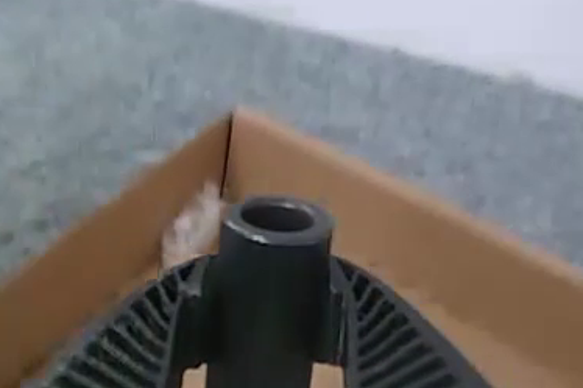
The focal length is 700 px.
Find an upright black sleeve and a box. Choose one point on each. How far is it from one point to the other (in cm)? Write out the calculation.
Upright black sleeve: at (268, 301), depth ~ 11.0 cm
Box: at (482, 285), depth ~ 22.8 cm
Difference in the image plane ~ 6.6 cm
Depth difference = 22.8 - 11.0 = 11.8 cm
Total distance = sqrt(difference in the image plane**2 + depth difference**2) = sqrt(6.6**2 + 11.8**2) = 13.5 cm
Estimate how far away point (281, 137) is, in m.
0.245
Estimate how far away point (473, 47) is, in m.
0.399
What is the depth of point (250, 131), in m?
0.250
